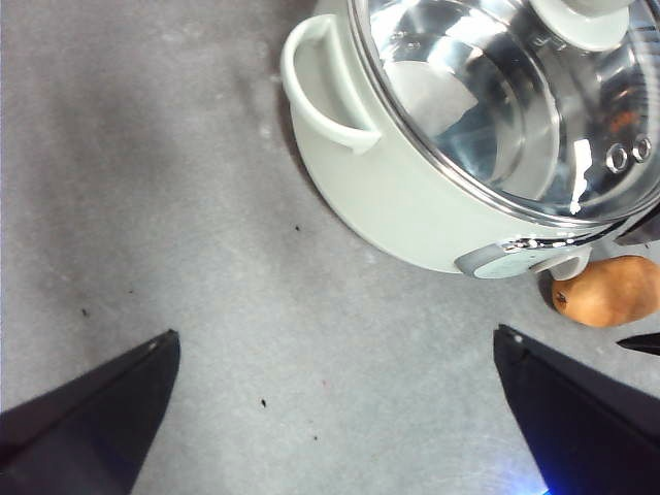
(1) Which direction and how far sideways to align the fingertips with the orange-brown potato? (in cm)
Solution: From here, 22.2 cm to the right.
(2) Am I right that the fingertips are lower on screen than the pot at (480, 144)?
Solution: Yes.
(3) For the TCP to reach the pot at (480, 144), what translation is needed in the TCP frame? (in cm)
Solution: You'd move 12.1 cm to the right, 1.4 cm up and 29.1 cm forward.
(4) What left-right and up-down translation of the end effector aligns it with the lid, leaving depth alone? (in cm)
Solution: Roughly 16.3 cm to the right and 3.3 cm up.
